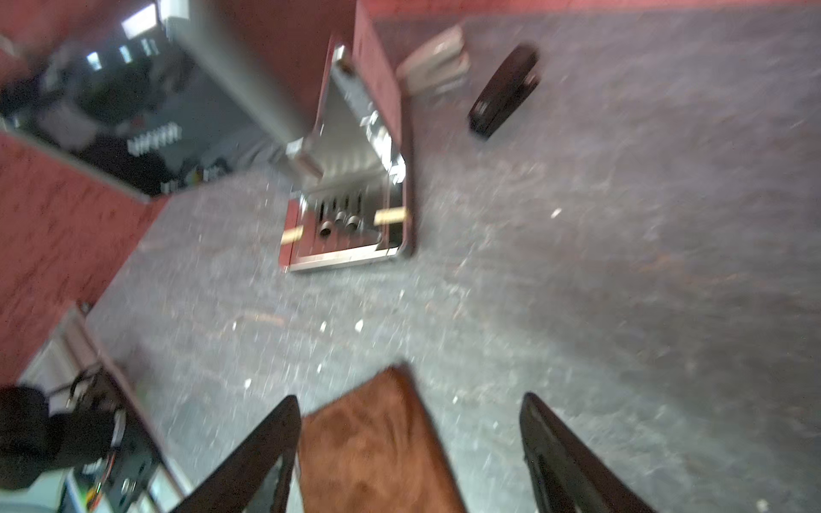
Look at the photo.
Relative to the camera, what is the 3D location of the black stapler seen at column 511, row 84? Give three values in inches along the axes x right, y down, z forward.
[4.9, -7.1, 13.2]
